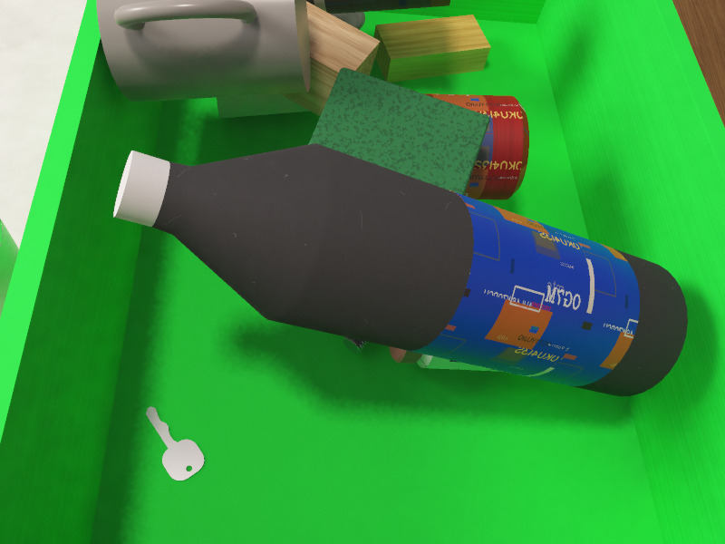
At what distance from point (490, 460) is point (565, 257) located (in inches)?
7.15

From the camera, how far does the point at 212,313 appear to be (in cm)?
49.5

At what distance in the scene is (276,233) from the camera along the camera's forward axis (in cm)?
28.1

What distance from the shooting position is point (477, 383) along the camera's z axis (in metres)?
0.490

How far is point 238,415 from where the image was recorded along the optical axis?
45.8 cm

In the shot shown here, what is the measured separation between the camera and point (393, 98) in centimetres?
41.5

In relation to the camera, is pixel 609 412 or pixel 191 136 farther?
pixel 191 136

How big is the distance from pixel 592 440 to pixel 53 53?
573 millimetres

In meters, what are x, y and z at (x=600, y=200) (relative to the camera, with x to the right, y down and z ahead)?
(0.199, -0.060, 0.553)

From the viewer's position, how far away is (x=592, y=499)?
1.498 ft

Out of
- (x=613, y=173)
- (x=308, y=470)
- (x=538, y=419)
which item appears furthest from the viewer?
(x=613, y=173)

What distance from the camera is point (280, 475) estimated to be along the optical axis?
440mm

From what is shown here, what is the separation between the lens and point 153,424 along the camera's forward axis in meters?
0.445

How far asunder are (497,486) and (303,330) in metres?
0.177

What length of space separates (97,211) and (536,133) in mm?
409

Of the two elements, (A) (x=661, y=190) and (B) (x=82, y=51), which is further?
(A) (x=661, y=190)

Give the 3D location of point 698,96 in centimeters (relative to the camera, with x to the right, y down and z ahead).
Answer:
(21.8, -11.4, 43.0)
